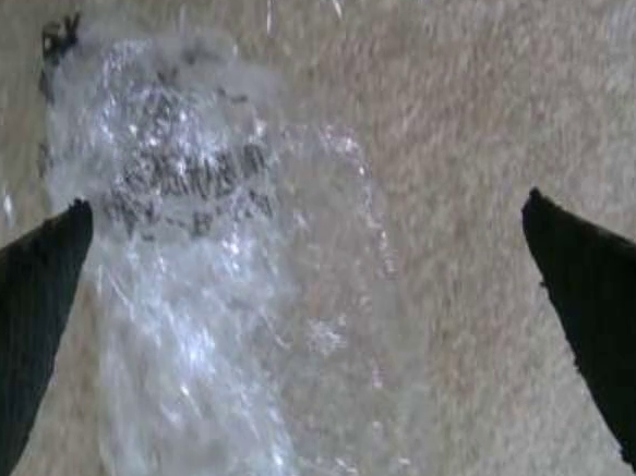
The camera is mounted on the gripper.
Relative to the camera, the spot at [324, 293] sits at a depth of 0.197 meters.
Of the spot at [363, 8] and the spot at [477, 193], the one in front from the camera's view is the spot at [363, 8].
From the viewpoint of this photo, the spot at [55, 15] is 0.135 meters away.
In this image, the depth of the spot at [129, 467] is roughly 0.175 meters.
